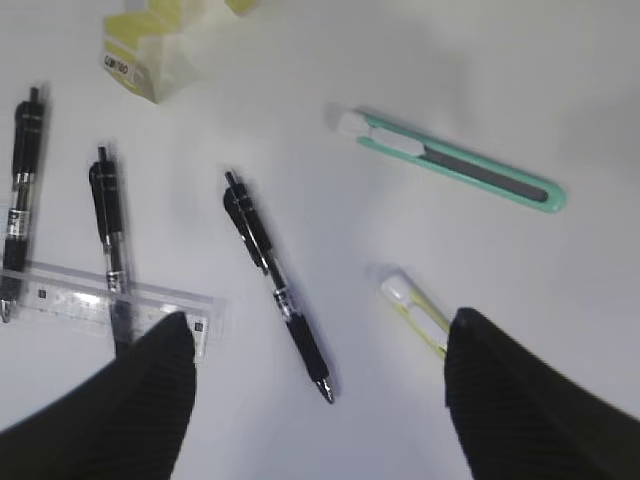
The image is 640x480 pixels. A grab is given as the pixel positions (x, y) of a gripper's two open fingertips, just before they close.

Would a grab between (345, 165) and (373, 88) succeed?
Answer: No

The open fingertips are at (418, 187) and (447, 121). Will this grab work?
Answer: Yes

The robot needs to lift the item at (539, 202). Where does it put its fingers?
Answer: [[436, 194], [464, 128]]

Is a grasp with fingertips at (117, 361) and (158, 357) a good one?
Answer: No

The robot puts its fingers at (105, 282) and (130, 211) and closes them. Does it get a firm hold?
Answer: No

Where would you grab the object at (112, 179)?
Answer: [[90, 247], [143, 242]]

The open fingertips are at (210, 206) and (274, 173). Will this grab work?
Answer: No

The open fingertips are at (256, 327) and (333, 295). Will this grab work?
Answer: Yes

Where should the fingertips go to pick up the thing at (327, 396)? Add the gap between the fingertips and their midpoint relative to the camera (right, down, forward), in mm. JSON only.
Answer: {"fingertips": [[256, 296], [306, 275]], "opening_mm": 34, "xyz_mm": [-24, 39, 292]}

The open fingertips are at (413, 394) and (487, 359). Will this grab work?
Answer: No

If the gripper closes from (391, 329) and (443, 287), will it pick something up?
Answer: Yes

